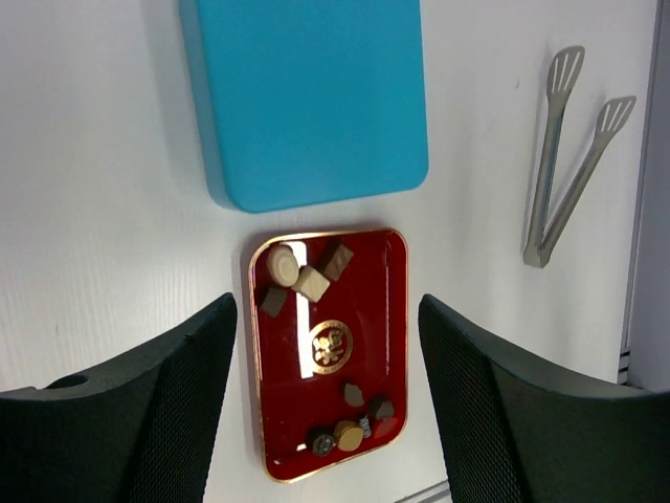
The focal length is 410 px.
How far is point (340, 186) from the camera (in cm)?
32.6
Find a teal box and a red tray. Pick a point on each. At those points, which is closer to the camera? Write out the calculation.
Teal box: at (308, 86), depth ≈ 30.2 cm
Red tray: at (363, 304), depth ≈ 42.9 cm
Compare the depths: 30.2 < 42.9
Closer to the camera: teal box
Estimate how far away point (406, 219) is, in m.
0.44
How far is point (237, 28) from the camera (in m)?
0.27
